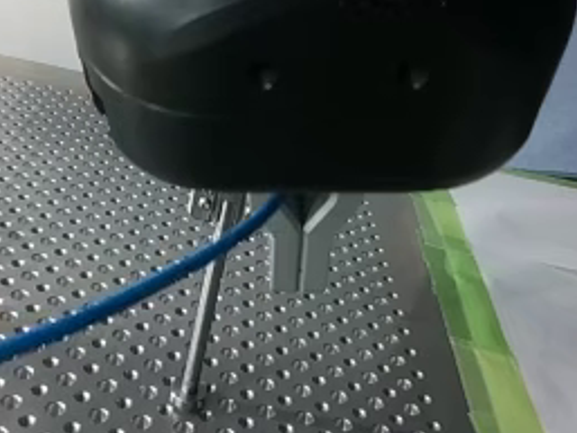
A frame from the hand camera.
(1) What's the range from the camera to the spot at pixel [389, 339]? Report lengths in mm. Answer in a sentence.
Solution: The distance from the camera to the spot at pixel [389, 339] is 425 mm.
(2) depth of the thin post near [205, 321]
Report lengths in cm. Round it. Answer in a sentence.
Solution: The thin post near [205, 321] has a depth from the camera of 31 cm.
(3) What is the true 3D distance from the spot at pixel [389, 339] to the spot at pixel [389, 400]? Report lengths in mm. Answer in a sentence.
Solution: Measured in 3D, the distance from the spot at pixel [389, 339] to the spot at pixel [389, 400] is 60 mm.
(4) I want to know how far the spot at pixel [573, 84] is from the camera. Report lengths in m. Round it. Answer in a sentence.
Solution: In this image, the depth of the spot at pixel [573, 84] is roughly 0.91 m.
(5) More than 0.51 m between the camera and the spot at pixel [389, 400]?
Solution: Nope.
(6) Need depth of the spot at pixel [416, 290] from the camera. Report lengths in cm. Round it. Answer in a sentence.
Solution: The z-distance from the camera to the spot at pixel [416, 290] is 48 cm.
